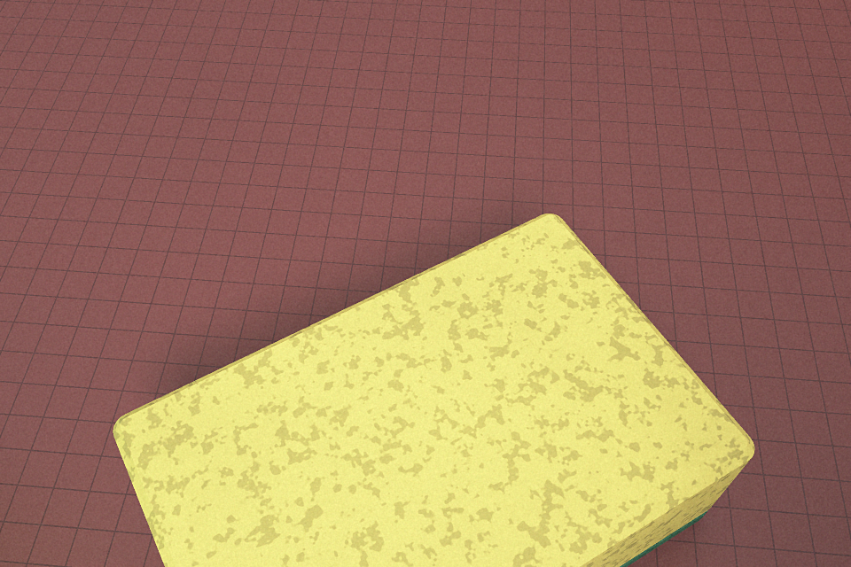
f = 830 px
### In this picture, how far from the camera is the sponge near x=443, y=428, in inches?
6.6 inches

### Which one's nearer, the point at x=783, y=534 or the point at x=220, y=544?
the point at x=220, y=544

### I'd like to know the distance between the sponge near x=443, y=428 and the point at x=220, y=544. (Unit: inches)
1.9 inches

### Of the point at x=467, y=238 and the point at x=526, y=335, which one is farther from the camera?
the point at x=467, y=238

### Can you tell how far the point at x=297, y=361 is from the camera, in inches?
6.9 inches

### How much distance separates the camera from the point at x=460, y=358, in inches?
6.9 inches

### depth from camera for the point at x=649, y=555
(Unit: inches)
7.5 inches

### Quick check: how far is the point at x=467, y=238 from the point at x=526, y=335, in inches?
2.7 inches

